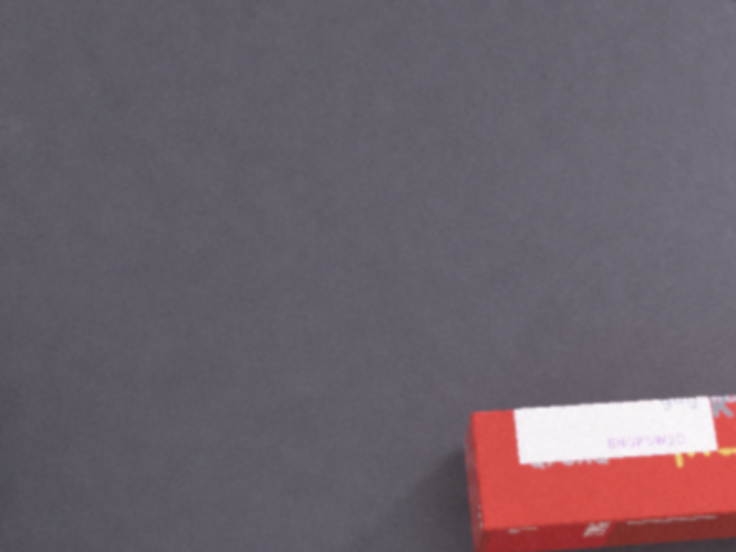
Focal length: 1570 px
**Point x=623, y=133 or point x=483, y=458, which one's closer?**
Point x=483, y=458

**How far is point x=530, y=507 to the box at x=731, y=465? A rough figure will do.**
7 cm

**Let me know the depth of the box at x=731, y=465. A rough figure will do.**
53 cm

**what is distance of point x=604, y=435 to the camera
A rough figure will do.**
53 cm

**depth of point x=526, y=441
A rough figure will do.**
53 cm

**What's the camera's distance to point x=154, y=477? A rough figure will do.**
56 cm

